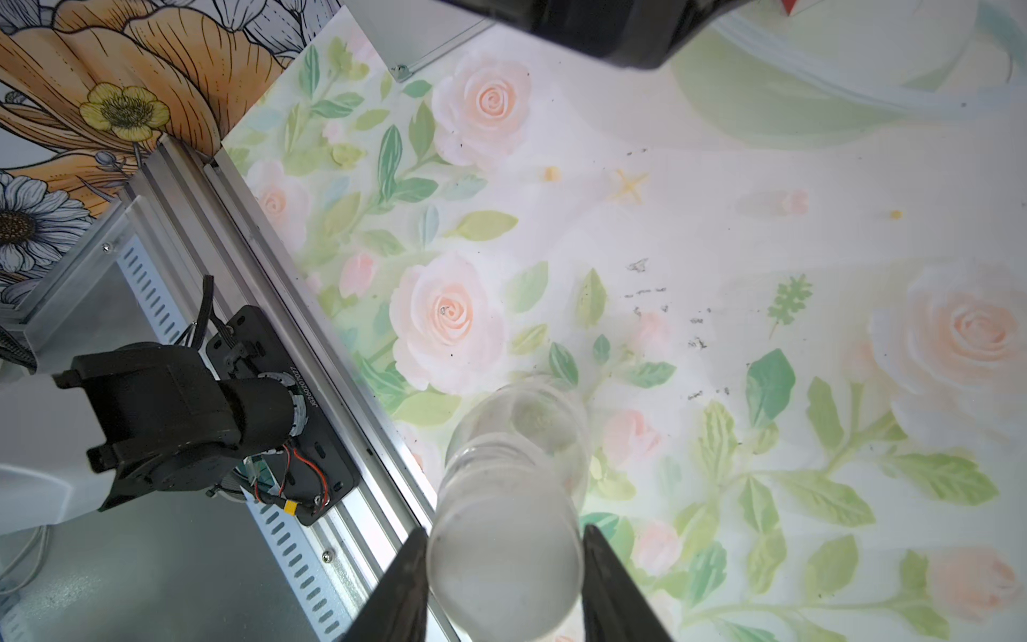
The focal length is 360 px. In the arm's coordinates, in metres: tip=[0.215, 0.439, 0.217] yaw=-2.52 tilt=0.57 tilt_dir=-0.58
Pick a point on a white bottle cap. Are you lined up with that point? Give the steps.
White bottle cap: pixel (503, 572)
Spot straight below the gripper: (506, 540)
Error right in the image: about 0.001 m
Error up in the image: about -0.002 m
Image right, in the arm's axes = (cos(yaw), sin(yaw)) = (cos(-2.52), sin(-2.52)) = (-0.813, -0.582)
Image up, in the arm's axes = (-sin(yaw), cos(yaw)) = (0.582, -0.813)
Move = error right * image right + error up * image up = 0.001 * (-0.813, -0.582) + (-0.002) * (0.582, -0.813) = (-0.002, 0.001) m
Goal = tip + move = (0.215, 0.439) + (-0.002, 0.001) = (0.213, 0.440) m
Distance to move = sqrt((-0.002)^2 + 0.001^2) = 0.002 m
Lined up (within 0.02 m)? 0.002 < 0.02, so yes
